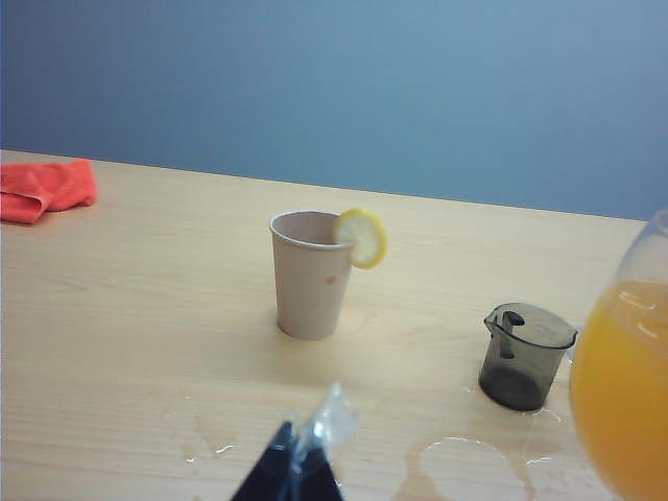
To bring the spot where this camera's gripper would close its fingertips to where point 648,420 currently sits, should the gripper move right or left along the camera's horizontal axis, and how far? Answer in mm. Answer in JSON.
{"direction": "right", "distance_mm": 100}

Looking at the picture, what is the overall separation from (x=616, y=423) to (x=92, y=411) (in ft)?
0.98

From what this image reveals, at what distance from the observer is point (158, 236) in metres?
0.55

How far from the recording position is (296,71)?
0.71 metres

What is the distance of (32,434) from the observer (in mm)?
286

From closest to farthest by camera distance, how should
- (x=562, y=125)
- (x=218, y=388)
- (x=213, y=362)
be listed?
(x=218, y=388), (x=213, y=362), (x=562, y=125)

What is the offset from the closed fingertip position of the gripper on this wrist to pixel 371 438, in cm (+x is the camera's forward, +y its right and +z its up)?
(21.9, 2.8, -8.6)

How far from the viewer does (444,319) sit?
0.46m

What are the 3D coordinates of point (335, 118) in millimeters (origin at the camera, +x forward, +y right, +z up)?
(739, -11, 208)

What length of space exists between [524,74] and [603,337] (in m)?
0.65

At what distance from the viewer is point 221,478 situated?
0.28 meters

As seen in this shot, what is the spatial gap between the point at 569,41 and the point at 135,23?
0.62 meters

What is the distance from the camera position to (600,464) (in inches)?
6.44

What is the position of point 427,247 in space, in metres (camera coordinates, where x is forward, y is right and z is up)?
(0.609, 0.109, 0.005)

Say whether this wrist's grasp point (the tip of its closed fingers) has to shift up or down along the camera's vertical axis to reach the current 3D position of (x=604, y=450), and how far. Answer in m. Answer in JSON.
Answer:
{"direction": "down", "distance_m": 0.028}

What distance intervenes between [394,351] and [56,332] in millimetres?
270

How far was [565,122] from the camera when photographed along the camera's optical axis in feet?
2.44

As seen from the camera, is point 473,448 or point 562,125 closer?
point 473,448

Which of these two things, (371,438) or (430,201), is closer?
(371,438)

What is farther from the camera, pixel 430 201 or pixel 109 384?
pixel 430 201

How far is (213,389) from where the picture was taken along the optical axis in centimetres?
33.8

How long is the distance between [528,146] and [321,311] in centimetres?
53.2

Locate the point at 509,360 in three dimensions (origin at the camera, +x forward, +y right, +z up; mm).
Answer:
(344, 121, -79)

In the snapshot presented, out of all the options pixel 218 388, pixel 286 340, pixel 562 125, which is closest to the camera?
pixel 218 388

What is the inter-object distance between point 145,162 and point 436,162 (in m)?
0.47

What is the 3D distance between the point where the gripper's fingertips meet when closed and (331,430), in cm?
23.6

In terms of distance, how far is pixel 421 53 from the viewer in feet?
2.29
